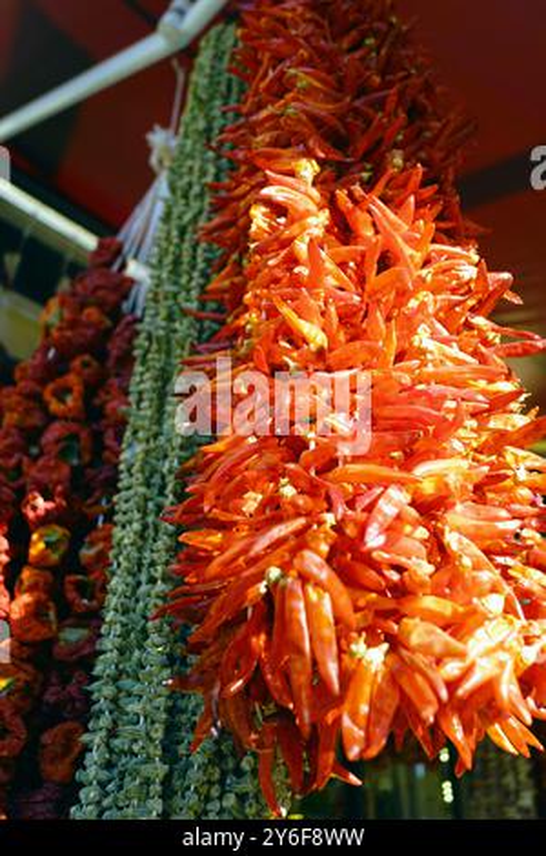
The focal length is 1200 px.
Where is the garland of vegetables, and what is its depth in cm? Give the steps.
Position in the image: (150, 545)
Edge pixels: (144, 813), (221, 26)
Span in pixels = sqrt((221 - 144)^2 + (813 - 26)^2) = 791 px
True span ≈ 69.4 cm
Depth = focal length * true span / span in pixels = 1200 * 69.4 / 791 = 105.3 cm
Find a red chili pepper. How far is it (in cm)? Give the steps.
Position in the image: (299, 652)
Edge pixels: (292, 578), (304, 736)
Span in pixels = sqrt((304 - 292)^2 + (736 - 578)^2) = 158 px
True span ≈ 10.3 cm
Depth = focal length * true span / span in pixels = 1200 * 10.3 / 158 = 78.2 cm
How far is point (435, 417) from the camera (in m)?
0.851
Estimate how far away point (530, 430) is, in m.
0.915
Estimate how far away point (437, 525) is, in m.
0.833
